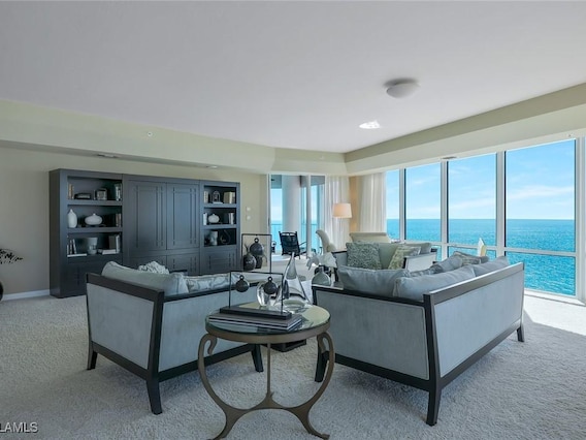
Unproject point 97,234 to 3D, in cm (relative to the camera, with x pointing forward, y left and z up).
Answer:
(597, 333, -26)

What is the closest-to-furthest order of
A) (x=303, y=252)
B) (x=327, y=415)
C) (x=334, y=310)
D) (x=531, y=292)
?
(x=327, y=415) < (x=334, y=310) < (x=531, y=292) < (x=303, y=252)

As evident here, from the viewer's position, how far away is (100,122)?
17.0ft

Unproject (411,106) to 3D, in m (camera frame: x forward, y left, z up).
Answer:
(4.66, -1.59, 1.52)

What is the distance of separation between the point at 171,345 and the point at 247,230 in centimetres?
606

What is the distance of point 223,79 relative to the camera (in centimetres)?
369

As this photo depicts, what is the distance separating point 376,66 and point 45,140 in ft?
14.8

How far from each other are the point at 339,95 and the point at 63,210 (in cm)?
435

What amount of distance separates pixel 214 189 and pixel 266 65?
4.44 metres

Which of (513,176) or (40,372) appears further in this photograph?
(513,176)

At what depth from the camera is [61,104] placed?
14.9ft

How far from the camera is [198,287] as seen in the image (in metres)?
2.50

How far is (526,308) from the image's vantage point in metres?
4.64

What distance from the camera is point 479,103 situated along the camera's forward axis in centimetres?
455

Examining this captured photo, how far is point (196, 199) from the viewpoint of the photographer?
684 cm

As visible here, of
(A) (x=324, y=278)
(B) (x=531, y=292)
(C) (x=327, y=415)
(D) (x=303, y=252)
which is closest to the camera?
(C) (x=327, y=415)

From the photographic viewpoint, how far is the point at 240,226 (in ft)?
25.9

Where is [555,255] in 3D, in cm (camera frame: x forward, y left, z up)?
(519, -396, -54)

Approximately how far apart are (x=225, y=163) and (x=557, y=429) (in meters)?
6.09

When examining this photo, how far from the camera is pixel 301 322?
196cm

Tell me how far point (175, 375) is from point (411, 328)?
158cm

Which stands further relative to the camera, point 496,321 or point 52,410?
point 496,321

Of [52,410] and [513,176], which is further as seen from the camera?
[513,176]
